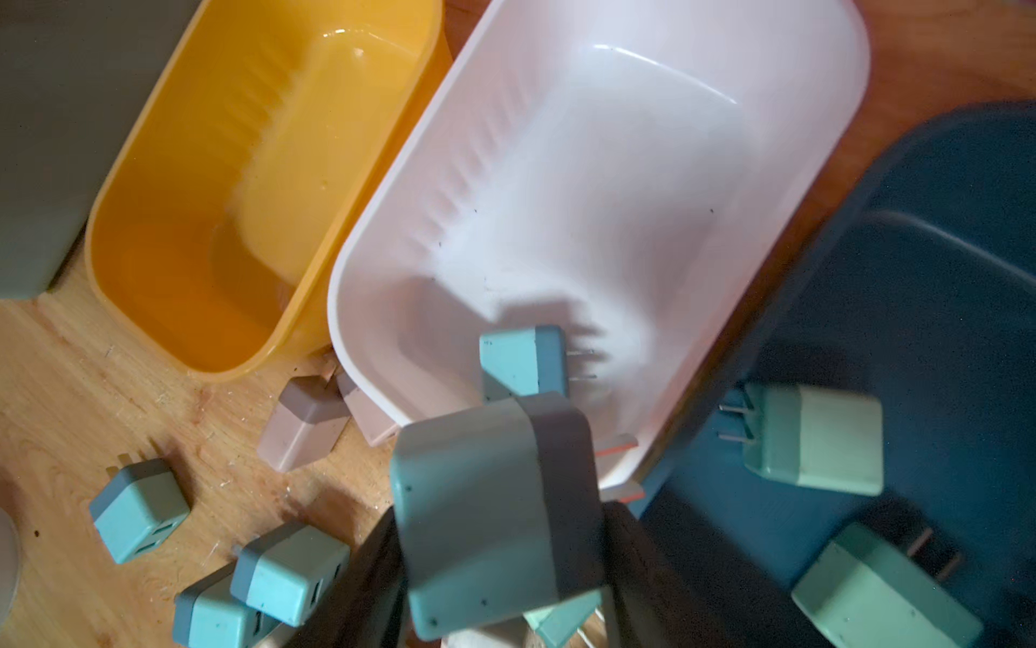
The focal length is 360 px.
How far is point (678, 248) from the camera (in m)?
0.204
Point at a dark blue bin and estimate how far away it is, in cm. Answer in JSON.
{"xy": [925, 279], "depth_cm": 17.8}
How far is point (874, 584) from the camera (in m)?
0.147
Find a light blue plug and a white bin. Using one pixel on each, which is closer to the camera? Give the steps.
Light blue plug: at (493, 517), depth ≈ 7.7 cm
White bin: at (617, 168), depth ≈ 21.9 cm
Comparison: 7.7 < 21.9
Closer: light blue plug
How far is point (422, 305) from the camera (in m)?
0.229
